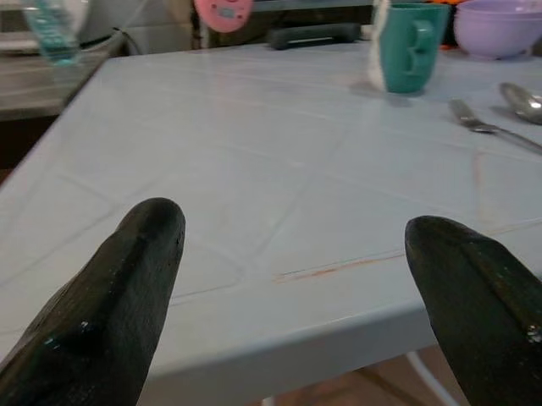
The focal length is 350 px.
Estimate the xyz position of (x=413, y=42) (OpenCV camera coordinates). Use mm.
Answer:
(145, -168, 356)

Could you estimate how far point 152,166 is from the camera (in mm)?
279

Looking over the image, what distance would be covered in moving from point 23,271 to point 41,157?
164 mm

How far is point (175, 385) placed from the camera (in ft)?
0.444

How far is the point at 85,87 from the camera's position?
0.497m

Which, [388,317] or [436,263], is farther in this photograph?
[388,317]

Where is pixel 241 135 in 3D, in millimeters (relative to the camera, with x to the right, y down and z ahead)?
(-31, -64, 323)

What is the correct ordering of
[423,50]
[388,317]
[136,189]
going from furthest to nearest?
[423,50], [136,189], [388,317]

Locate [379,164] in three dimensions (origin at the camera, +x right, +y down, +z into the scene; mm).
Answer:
(82, -31, 269)

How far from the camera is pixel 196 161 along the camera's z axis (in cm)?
28.1

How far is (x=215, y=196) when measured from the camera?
0.237 meters

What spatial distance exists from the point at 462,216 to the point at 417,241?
14.2cm

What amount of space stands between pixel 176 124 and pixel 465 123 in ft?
0.932

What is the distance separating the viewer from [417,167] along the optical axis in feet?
0.860

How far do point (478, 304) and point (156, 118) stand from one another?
14.53 inches

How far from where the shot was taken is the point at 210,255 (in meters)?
0.188

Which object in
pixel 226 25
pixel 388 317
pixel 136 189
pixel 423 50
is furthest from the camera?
pixel 226 25

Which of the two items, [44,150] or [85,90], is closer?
[44,150]

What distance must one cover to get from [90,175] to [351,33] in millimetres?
627

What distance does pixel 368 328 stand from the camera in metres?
0.152

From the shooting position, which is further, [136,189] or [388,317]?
[136,189]

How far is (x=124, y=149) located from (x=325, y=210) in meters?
0.197

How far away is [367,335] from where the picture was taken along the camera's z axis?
15.4 cm
